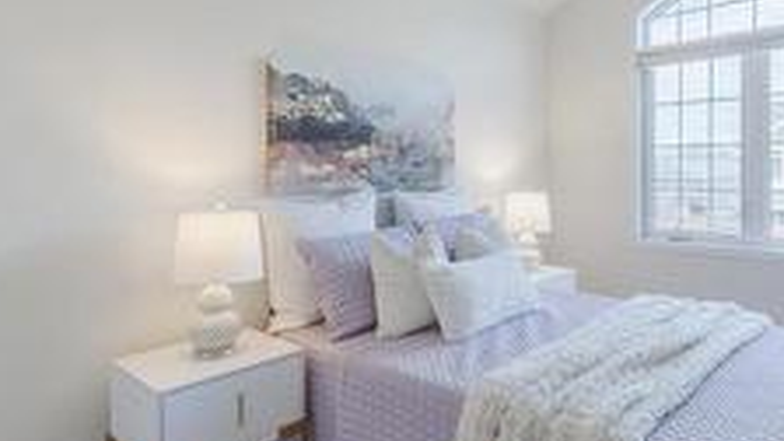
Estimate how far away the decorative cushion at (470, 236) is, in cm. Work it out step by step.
Endpoints: (430, 223), (510, 246)
Actual size ~ 40.1 cm
Size in pixels = sqrt((510 - 430)**2 + (246 - 223)**2) = 83 px
Focal length ~ 580 px
Distance from the camera = focal length * actual size / size in pixels = 580 * 40.1 / 83 = 280.2 cm
